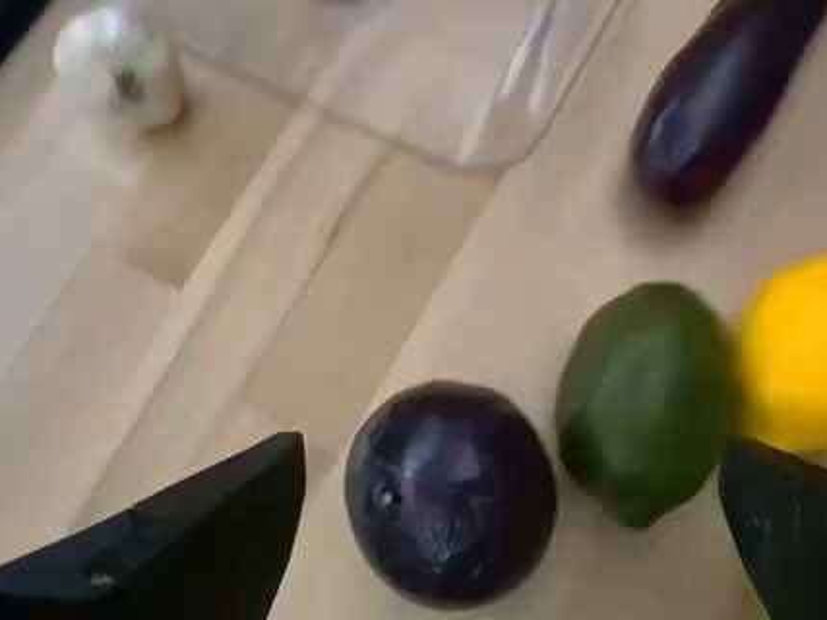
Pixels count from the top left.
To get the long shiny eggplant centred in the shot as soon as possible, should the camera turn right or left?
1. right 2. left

1. right

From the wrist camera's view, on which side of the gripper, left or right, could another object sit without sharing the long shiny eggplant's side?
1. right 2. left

2. left

